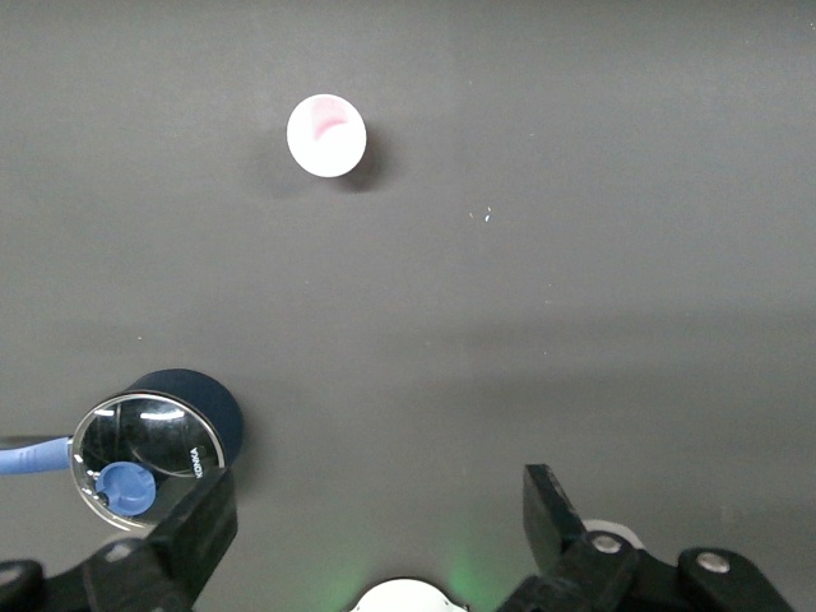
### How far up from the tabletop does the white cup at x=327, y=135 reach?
~70 millimeters.

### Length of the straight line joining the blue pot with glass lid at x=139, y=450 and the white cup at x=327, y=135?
~415 millimeters.

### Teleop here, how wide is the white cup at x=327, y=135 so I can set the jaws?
~79 millimeters.

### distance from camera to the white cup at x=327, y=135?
~542 millimeters.

